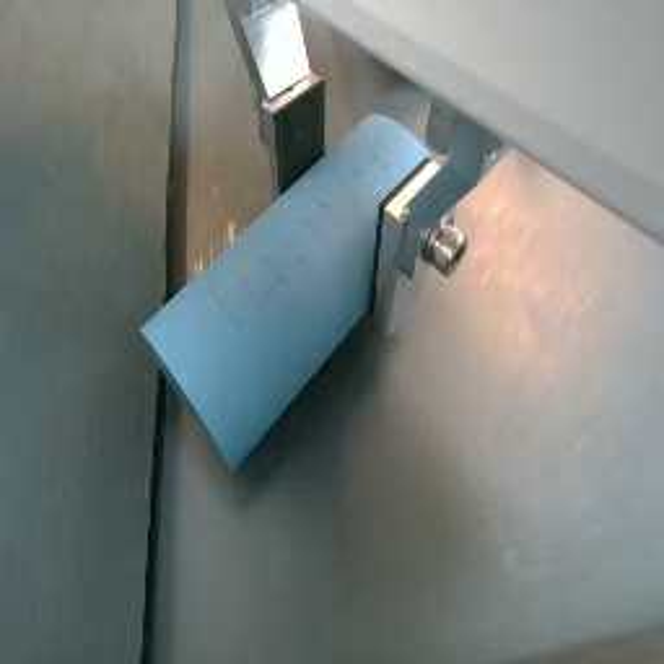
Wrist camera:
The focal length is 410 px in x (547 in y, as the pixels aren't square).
Let me know the depth of the point at (359, 195). Roughly is fine. Answer: The depth of the point at (359, 195) is 14cm.
For this image, determine the depth of the point at (81, 322). Roughly is fine. Answer: The point at (81, 322) appears at a camera distance of 13cm.
Say the depth of the point at (169, 333). Roughly is fine. Answer: In camera coordinates, the point at (169, 333) has a depth of 12cm.
In this picture, how far from the camera is the point at (462, 501)? Roughly is fine. Answer: The point at (462, 501) has a depth from the camera of 13cm.
